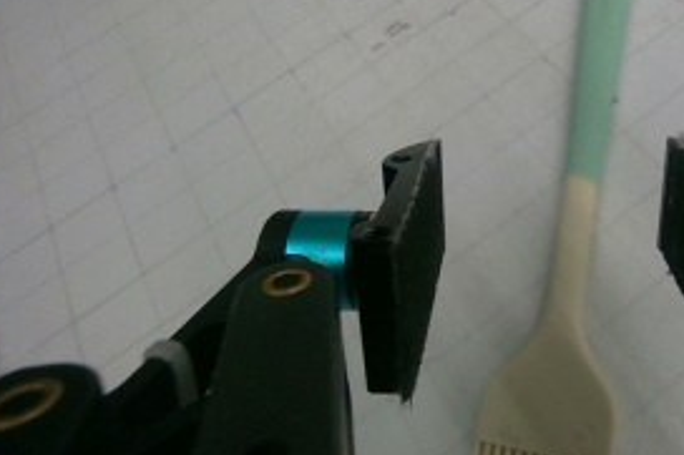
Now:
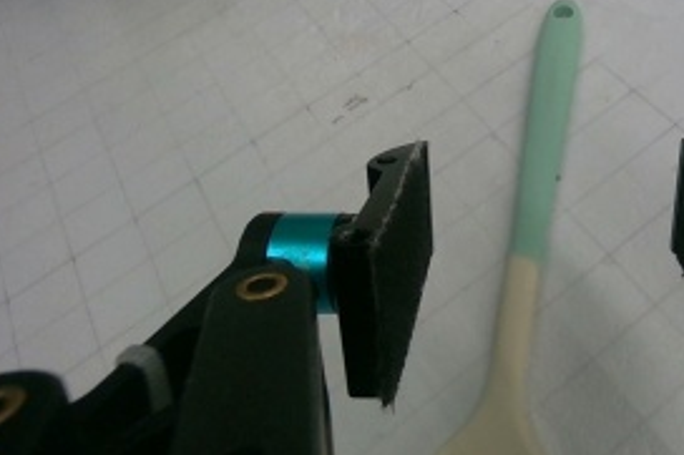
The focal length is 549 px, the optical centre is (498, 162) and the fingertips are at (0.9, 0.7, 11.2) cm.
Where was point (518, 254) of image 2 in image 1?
[574, 176]
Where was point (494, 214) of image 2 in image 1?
[547, 137]
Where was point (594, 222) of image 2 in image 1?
[655, 144]
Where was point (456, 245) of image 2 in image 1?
[507, 168]
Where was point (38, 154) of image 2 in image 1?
[75, 87]
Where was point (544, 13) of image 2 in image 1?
out of view
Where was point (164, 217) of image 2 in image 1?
[203, 146]
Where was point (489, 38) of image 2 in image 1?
out of view
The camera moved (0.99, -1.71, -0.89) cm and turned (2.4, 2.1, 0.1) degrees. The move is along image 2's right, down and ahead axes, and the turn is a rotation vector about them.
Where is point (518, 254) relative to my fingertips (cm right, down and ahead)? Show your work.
In image 1: (574, 176)
Lens distortion: small
With the camera's turn undone = (574, 176) rotated by (-2.4, -2.1, -0.1) degrees = (554, 199)
Disparity in y = 199 - 254 = -55 px
Pixels from centre = 199 - 162 = 37 px
Depth = (focal length * move down - pixels from centre * move ahead) / disparity = (549 * (-1.71) - 37 * (-0.89)) / (-55) = (-938.79 - (-32.93)) / (-55) = -905.86 / (-55) = 16.5 cm
Right of the camera = (x - centre x) * depth / focal length = (518 - 498) * 16.5 / 549 = 0.6 cm
Down from the camera = (y - centre y) * depth / focal length = (254 - 162) * 16.5 / 549 = 2.8 cm
Offset = (right, down, depth) - fingertips = (0.6, 2.8, 16.5) - (0.9, 0.7, 11.2) = (-0.3, 2.1, 5.3) cm
Between the fingers? no
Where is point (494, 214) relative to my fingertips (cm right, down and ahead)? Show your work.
In image 1: (547, 137)
Lens distortion: small
With the camera's turn undone = (547, 137) rotated by (-2.4, -2.1, -0.1) degrees = (527, 160)
Disparity in y = 160 - 214 = -54 px
Pixels from centre = 160 - 162 = -2 px
Depth = (focal length * move down - pixels from centre * move ahead) / disparity = (549 * (-1.71) - (-2) * (-0.89)) / (-54) = (-938.79 - 1.78) / (-54) = -940.57 / (-54) = 17.4 cm
Right of the camera = (x - centre x) * depth / focal length = (494 - 498) * 17.4 / 549 = -0.1 cm
Down from the camera = (y - centre y) * depth / focal length = (214 - 162) * 17.4 / 549 = 1.6 cm
Offset = (right, down, depth) - fingertips = (-0.1, 1.6, 17.4) - (0.9, 0.7, 11.2) = (-1.0, 0.9, 6.2) cm
Between the fingers? no
